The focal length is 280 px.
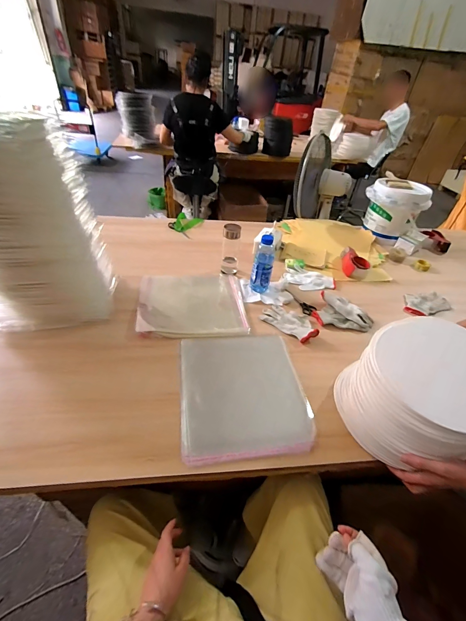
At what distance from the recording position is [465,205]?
199.4cm

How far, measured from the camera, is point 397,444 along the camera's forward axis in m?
0.55

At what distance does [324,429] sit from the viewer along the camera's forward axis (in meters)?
0.64

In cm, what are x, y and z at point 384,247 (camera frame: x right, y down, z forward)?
(70.0, -29.3, 131.2)

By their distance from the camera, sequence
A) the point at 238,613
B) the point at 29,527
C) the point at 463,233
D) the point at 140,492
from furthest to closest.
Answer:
the point at 463,233 > the point at 29,527 > the point at 140,492 > the point at 238,613

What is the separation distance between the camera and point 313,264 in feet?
3.78

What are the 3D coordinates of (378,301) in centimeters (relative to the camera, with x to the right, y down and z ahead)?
(52.3, -3.1, 101.8)

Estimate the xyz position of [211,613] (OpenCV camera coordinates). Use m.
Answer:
(-0.035, 0.485, 0.453)

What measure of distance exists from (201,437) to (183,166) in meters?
1.92

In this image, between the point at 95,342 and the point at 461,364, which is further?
the point at 95,342

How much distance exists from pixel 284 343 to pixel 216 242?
2.068 feet

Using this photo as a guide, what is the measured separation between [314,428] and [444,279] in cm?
95.1

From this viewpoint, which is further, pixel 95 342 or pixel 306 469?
pixel 95 342

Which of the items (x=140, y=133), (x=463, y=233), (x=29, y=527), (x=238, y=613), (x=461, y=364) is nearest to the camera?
(x=238, y=613)

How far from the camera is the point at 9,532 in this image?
1.07m

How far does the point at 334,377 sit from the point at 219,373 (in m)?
0.31

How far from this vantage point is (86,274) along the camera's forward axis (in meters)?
0.79

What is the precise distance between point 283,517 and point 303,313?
549 mm

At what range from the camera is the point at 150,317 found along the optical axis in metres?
0.84

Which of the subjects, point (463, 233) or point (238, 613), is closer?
point (238, 613)

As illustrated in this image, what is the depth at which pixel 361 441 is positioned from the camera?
610mm

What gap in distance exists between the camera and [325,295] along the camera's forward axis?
97.7cm

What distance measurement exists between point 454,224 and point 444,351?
2.03m
